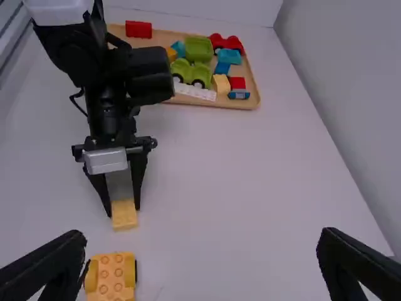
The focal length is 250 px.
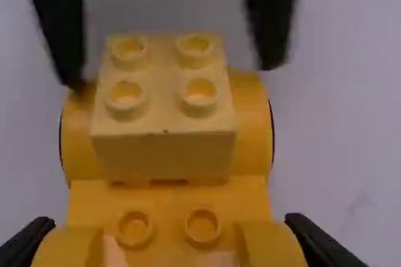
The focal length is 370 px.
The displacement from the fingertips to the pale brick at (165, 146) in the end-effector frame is 0.002 meters to the left, 0.029 meters up and 0.001 meters back.
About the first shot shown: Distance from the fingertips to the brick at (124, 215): 0.269 meters.
